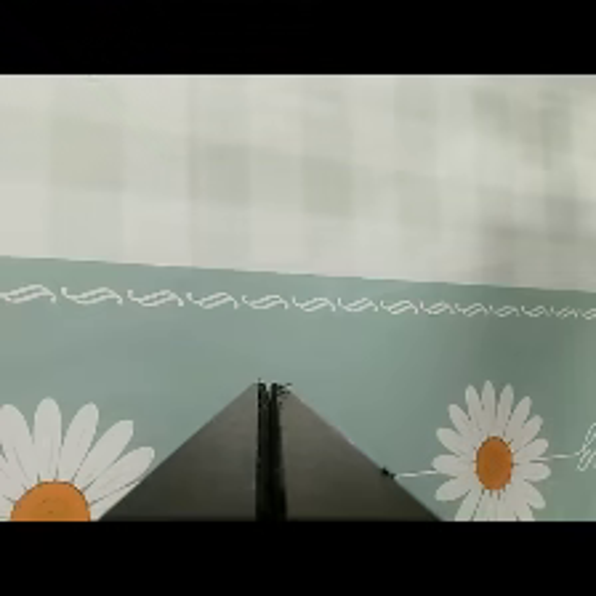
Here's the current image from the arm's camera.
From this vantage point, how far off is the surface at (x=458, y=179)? Around 48.0 centimeters.
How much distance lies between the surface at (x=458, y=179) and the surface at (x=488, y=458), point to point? Around 20.8 centimeters.
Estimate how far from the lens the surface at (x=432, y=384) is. Around 44.7 centimeters.
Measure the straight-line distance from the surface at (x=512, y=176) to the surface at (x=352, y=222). Around 16.6 centimeters.
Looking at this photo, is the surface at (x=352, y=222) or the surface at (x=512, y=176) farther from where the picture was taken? The surface at (x=512, y=176).
